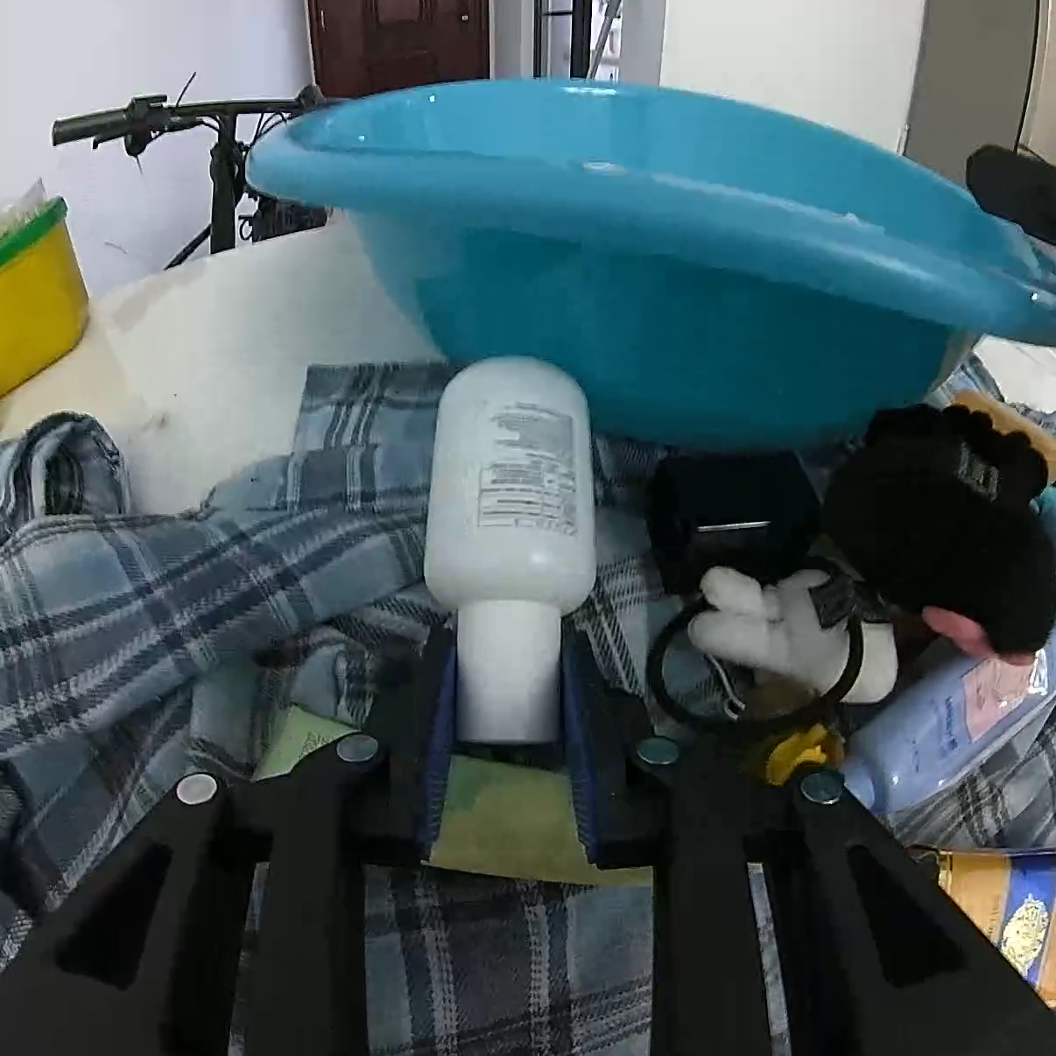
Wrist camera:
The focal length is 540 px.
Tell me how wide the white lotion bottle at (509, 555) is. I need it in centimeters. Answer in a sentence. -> The physical width of the white lotion bottle at (509, 555) comes out to 3.6 cm.
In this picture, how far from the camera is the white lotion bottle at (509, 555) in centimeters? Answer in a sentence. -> The estimated depth of the white lotion bottle at (509, 555) from the camera is 10.7 cm.
